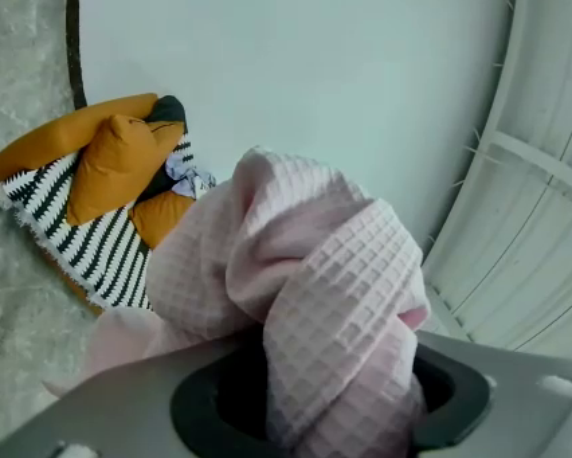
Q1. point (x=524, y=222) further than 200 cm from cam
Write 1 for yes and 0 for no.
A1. 0

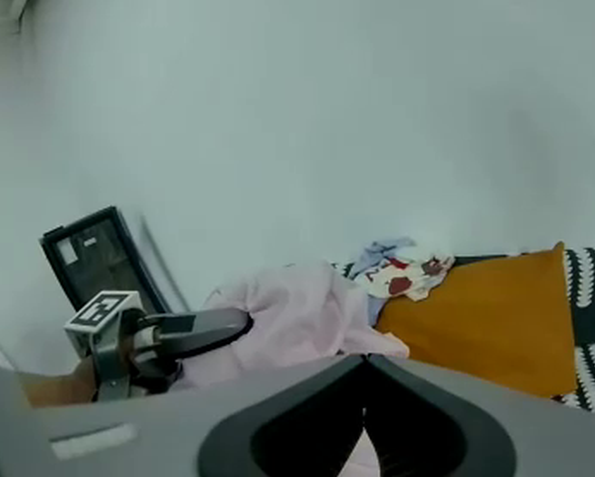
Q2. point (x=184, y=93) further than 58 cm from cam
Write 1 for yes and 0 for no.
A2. 1

